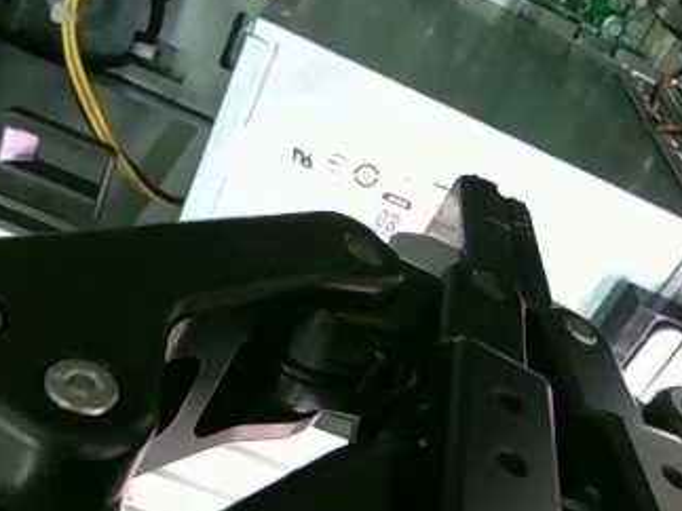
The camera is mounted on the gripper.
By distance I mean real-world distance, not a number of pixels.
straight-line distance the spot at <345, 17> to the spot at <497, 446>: 17.5 cm
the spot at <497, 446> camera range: 8.2 cm
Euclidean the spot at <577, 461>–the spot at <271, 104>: 13.9 cm
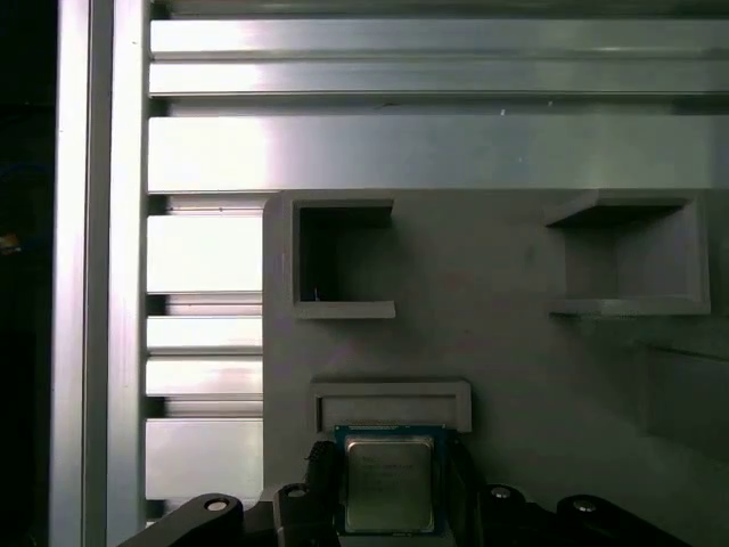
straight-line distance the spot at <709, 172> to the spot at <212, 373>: 21.5 cm
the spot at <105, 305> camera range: 17.9 cm
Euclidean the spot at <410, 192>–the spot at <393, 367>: 6.7 cm
